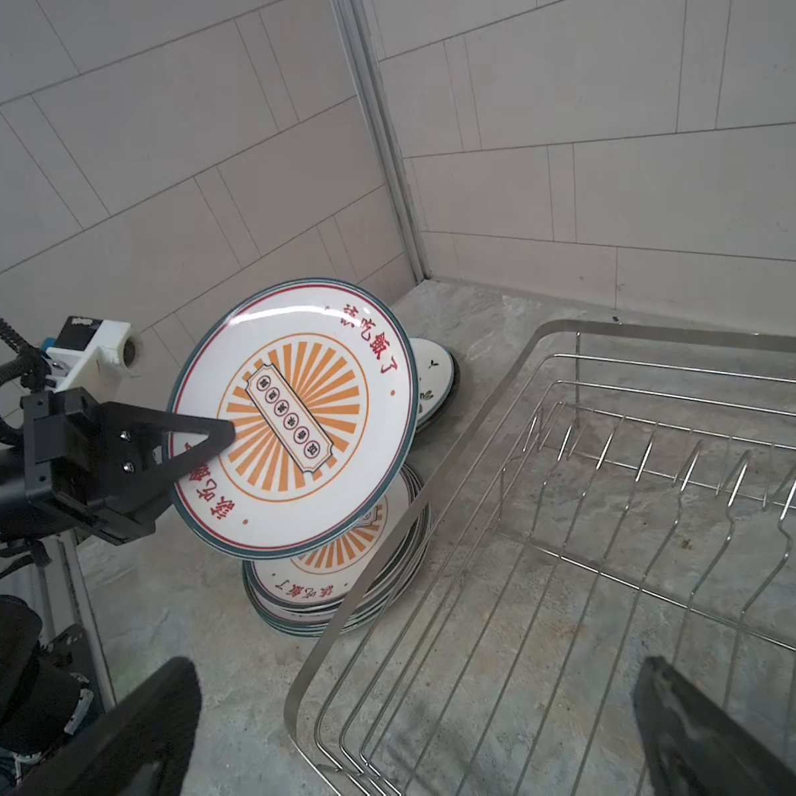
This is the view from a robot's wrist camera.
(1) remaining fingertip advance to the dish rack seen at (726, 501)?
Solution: 0.25m more.
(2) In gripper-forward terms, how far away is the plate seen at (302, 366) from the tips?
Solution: The plate seen at (302, 366) is 0.24m ahead.
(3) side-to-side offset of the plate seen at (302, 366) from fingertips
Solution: Something like 0.07m to the left.
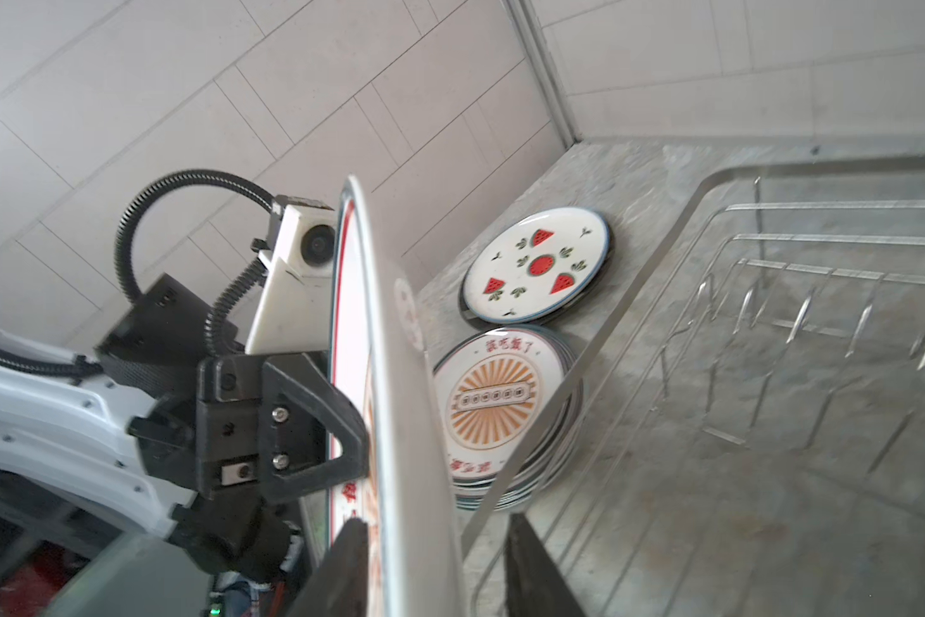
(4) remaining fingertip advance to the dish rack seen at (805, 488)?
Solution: 0.14m more.
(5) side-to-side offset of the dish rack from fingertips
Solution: Something like 0.26m to the right.
